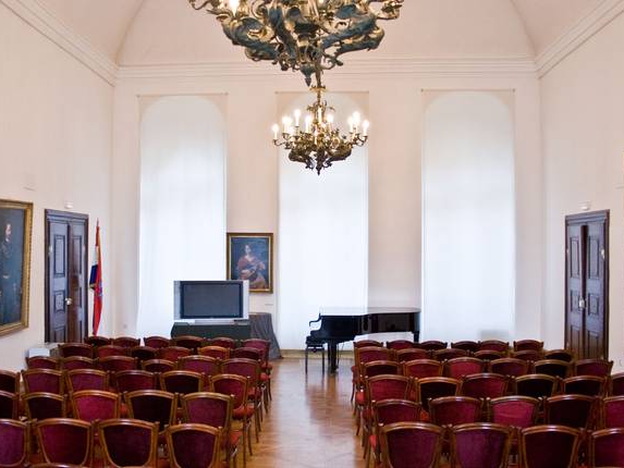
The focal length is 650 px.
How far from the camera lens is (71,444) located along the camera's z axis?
4906 millimetres

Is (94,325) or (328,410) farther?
(94,325)

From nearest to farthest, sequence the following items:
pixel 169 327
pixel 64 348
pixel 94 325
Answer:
pixel 64 348 → pixel 94 325 → pixel 169 327

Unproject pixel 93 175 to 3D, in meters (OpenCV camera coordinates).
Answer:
(-4.73, -1.26, 13.91)

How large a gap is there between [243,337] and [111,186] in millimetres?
5231

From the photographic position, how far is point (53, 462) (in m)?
4.91

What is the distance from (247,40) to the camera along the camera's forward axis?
6.18m

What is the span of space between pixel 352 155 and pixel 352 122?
459cm

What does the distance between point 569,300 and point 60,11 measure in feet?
36.6

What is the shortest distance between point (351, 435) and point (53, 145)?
7664mm

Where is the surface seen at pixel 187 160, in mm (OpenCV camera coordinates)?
(-2991, -1770, 15590)

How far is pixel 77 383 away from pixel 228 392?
1612 millimetres

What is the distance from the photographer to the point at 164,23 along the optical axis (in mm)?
14934

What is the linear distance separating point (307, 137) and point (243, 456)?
5573 millimetres

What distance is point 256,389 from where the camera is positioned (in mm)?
7883

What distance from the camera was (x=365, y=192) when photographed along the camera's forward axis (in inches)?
603

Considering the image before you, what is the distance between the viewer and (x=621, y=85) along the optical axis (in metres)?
10.7

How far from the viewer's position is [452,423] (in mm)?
5854

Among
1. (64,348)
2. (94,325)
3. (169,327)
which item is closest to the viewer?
(64,348)

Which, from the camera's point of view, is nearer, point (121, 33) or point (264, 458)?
point (264, 458)

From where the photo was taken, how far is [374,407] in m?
5.87

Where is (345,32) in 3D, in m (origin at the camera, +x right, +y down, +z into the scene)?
(0.31, -1.86, 6.01)

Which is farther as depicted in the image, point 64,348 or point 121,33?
point 121,33
